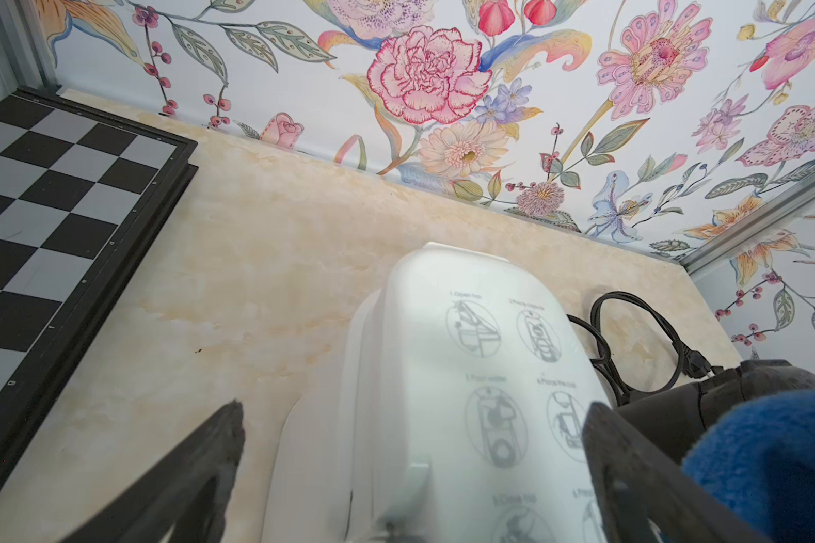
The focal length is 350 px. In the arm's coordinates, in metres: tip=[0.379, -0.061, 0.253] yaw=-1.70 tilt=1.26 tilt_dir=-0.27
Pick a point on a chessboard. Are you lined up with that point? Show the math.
Chessboard: pixel (57, 185)
Going straight down, the gripper lands at: (403, 433)
Offset right in the image ≈ -0.247 m
Offset up in the image ≈ 0.199 m
Image right, in the arm's axes = (cos(yaw), sin(yaw)) = (cos(-1.70), sin(-1.70)) = (-0.129, -0.992)
Image up, in the arm's axes = (-sin(yaw), cos(yaw)) = (0.992, -0.129)
Move = offset right × image right + offset up × image up = -0.247 × (-0.129, -0.992) + 0.199 × (0.992, -0.129) = (0.229, 0.219) m
New position = tip + move = (0.379, -0.061) + (0.229, 0.219) = (0.608, 0.158) m
Distance to move = √(0.229² + 0.219²) = 0.317 m
Lined up (within 0.02 m)? 0.317 ≥ 0.02, so no
